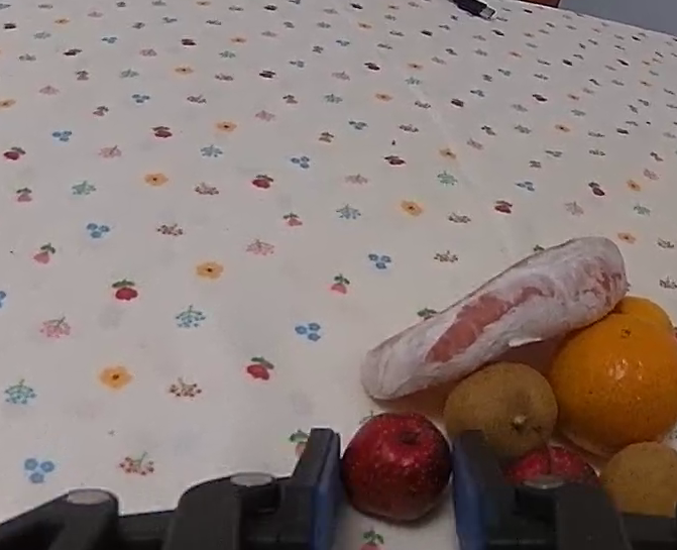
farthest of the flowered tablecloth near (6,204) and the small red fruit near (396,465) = flowered tablecloth
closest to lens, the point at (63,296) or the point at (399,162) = point at (63,296)
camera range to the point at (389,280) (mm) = 232
